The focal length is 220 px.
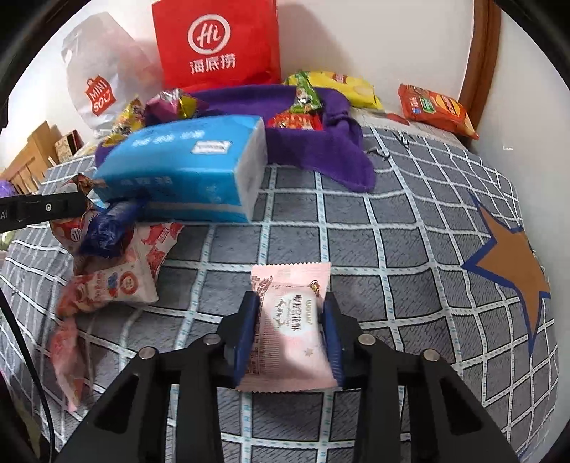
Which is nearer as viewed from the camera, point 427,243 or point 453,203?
point 427,243

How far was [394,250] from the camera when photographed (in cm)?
15.2

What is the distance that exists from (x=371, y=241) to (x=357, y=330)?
0.09 metres

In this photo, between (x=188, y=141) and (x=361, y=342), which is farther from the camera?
(x=188, y=141)

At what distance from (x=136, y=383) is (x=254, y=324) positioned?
0.205 feet

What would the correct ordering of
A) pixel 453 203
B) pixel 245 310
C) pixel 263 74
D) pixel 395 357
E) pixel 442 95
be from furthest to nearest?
pixel 442 95 > pixel 263 74 > pixel 453 203 > pixel 245 310 > pixel 395 357

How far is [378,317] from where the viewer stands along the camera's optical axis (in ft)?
0.41

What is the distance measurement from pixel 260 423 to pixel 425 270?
0.484 ft

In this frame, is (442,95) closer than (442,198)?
No

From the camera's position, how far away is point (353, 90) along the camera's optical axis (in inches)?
12.46

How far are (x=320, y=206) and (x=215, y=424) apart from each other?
0.542 ft

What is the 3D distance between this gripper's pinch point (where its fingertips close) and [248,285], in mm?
30

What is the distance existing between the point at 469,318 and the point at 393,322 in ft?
0.22

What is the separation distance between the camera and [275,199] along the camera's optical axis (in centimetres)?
18.3

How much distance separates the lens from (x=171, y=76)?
294 millimetres

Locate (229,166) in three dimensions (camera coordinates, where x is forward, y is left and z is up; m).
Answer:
(0.125, 0.037, 0.047)

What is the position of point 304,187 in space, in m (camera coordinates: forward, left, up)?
(0.193, -0.013, 0.050)

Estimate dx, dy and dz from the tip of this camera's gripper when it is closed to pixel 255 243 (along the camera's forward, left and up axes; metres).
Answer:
(0.027, 0.026, 0.036)

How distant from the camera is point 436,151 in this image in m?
0.25

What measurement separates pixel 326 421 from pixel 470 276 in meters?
0.15

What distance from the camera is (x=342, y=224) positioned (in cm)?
16.7

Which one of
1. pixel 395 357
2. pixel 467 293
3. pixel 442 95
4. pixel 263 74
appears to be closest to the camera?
pixel 395 357

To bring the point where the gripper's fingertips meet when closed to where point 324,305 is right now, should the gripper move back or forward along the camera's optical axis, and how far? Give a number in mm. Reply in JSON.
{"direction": "back", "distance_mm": 23}

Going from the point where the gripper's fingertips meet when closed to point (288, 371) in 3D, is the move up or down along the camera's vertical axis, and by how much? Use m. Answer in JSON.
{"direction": "down", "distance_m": 0.027}

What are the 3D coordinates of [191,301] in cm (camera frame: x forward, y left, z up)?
(13.0, 6.4, -3.9)

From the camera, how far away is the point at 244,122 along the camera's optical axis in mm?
157

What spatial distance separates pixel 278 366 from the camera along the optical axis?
0.10 m
